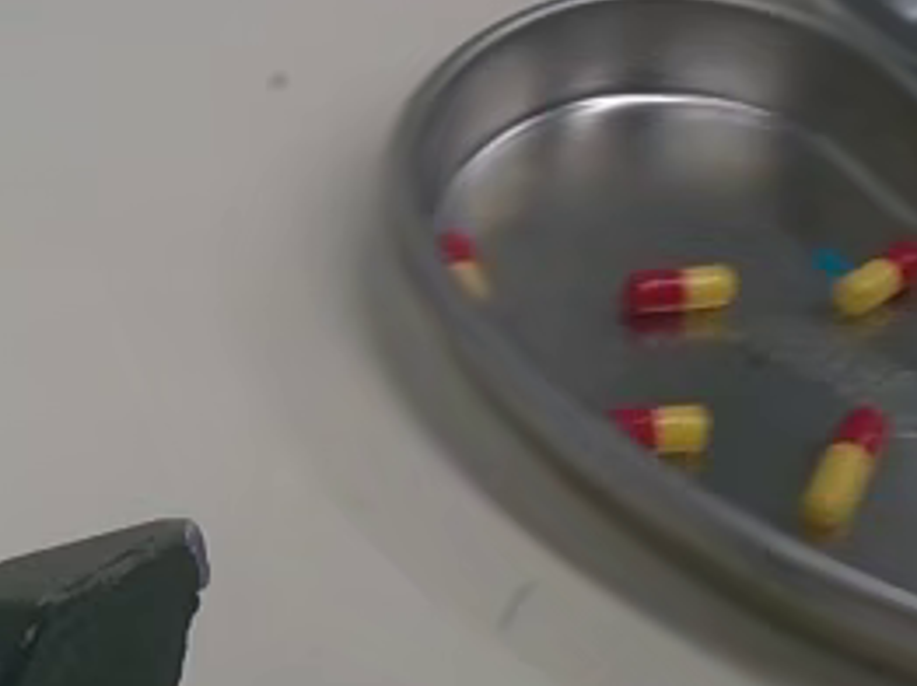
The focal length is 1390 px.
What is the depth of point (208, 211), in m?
0.250
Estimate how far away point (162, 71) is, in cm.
27.8
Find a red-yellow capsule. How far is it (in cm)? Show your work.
Position in the image: (691, 288)
Endpoints: (623, 298), (737, 282)
Size in pixels = sqrt((737 - 623)**2 + (298 - 282)**2) = 115 px
True size ~ 2.1 cm
Distance = focal length * true size / size in pixels = 1390 * 2.1 / 115 = 25.4 cm
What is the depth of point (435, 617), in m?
0.195
